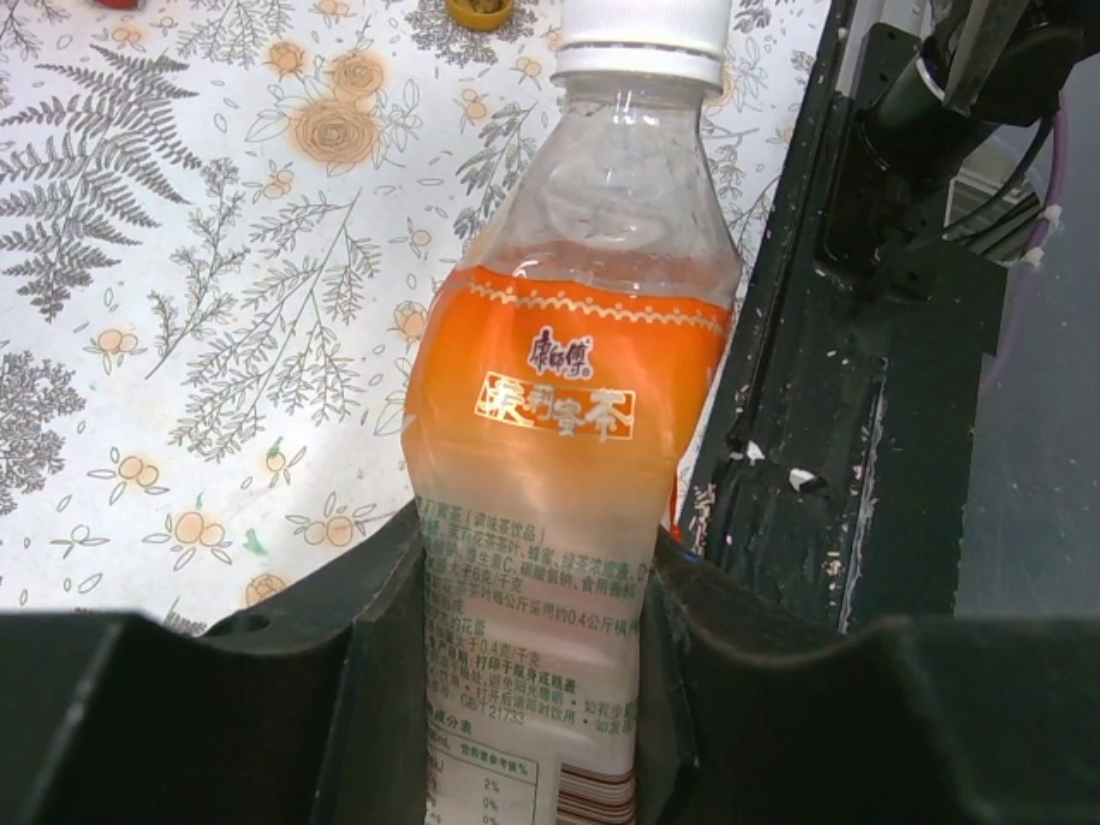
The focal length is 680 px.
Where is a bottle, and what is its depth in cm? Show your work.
Pixel: (574, 342)
Opposite edges: (411, 379), (691, 434)
Size in the image = √((691 - 411)² + (434 - 379)²) = 285 px
True size ≈ 4.4 cm
Depth = focal length × true size / size in the image = 680 × 4.4 / 285 = 10.5 cm
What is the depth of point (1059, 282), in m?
0.405
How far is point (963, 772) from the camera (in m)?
0.031
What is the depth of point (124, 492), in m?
0.279
